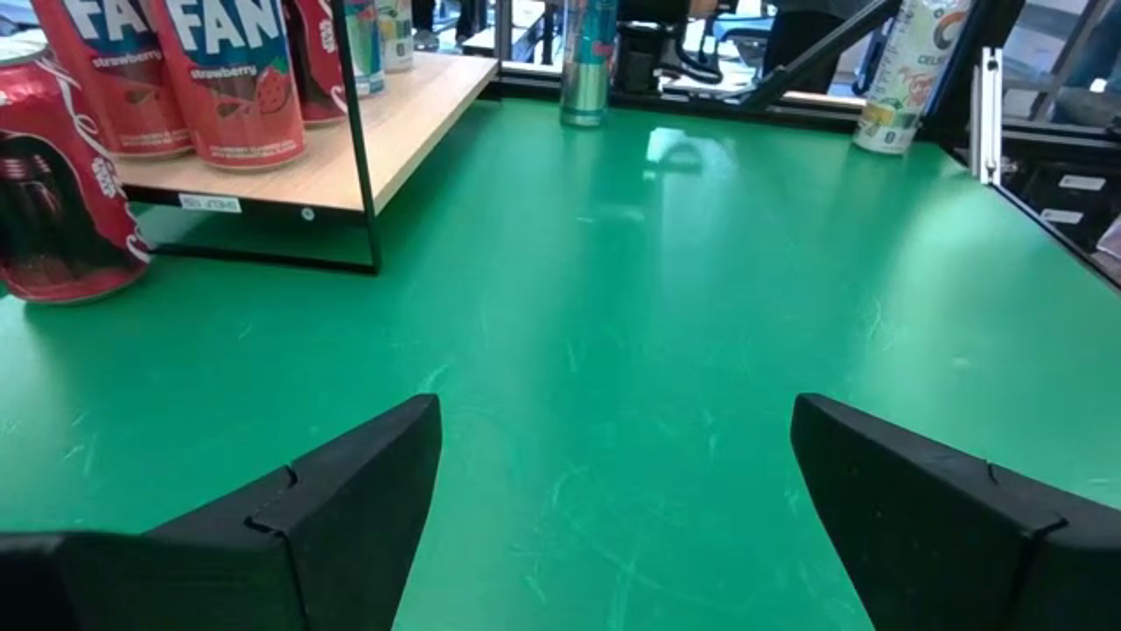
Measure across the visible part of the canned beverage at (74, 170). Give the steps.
True span ≈ 11.3 cm
Endpoints: (74, 79), (74, 300)
Span in pixels = 300 - 79 = 221 px
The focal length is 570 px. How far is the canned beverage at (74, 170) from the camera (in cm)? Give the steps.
Depth = focal length × true span / span in pixels = 570 × 11.3 / 221 = 29.1 cm
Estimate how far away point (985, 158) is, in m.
0.617
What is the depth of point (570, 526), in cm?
22.8
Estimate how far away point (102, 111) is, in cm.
33.2
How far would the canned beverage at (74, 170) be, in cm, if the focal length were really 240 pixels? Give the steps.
Depth = focal length × true span / span in pixels = 240 × 11.3 / 221 = 12.3 cm
